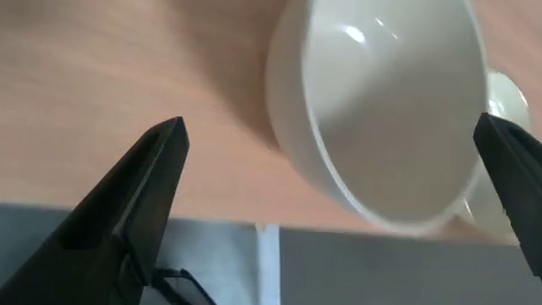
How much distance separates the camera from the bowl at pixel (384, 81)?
24.1 cm
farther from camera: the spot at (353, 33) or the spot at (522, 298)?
The spot at (522, 298)
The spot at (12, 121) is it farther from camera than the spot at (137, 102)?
No
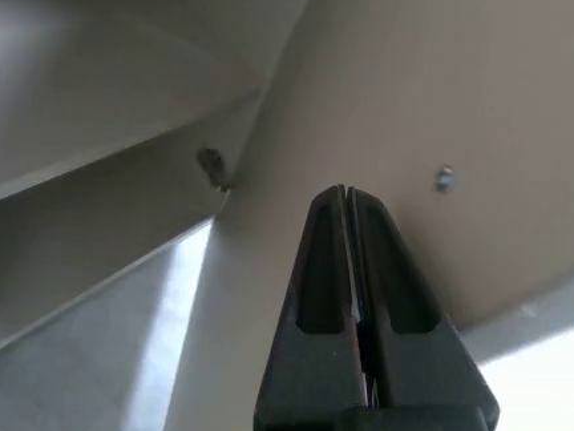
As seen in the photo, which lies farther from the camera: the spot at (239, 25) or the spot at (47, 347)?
The spot at (47, 347)
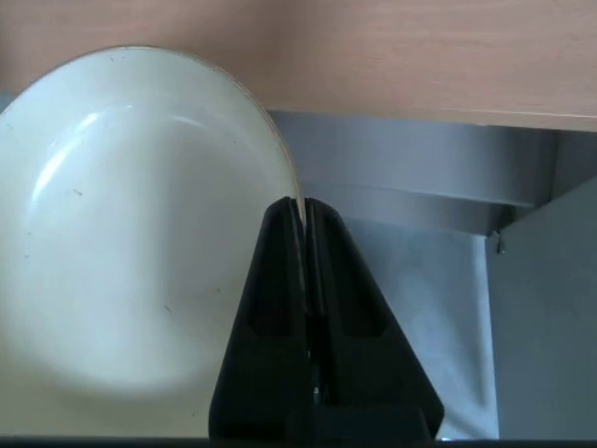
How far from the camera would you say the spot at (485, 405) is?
89.0 cm
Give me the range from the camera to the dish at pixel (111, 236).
16.7 cm
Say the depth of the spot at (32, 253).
16.7 cm
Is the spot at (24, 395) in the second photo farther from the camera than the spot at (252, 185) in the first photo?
Yes
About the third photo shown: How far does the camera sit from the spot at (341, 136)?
62.4 cm
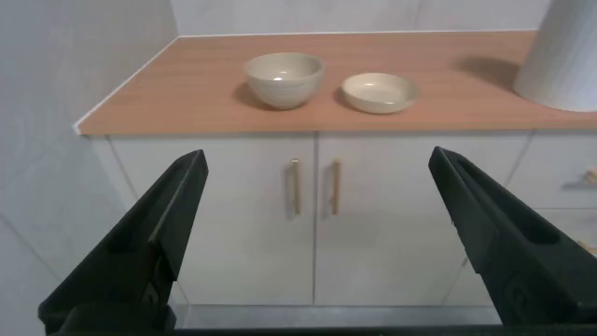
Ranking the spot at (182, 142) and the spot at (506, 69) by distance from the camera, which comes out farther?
The spot at (506, 69)
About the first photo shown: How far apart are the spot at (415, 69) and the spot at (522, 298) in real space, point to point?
45.4 cm
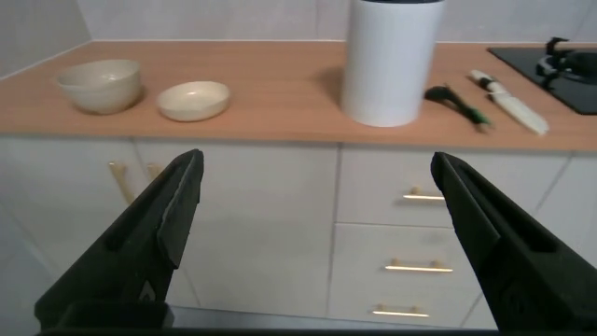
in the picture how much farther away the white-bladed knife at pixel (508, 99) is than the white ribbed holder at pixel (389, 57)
13.5 cm
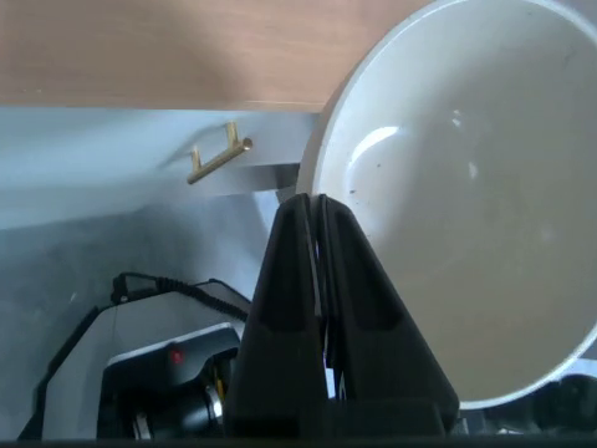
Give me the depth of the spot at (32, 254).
82.1 cm
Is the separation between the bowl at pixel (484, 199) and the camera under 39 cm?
Yes
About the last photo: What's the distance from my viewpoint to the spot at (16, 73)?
17.9 cm
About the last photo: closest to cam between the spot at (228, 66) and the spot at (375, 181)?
The spot at (375, 181)
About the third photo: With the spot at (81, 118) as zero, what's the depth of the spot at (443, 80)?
6.9 cm
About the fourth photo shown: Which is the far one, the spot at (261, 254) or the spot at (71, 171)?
The spot at (261, 254)
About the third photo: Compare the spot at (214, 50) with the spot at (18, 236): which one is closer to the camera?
The spot at (18, 236)
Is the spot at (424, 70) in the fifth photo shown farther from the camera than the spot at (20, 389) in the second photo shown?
No
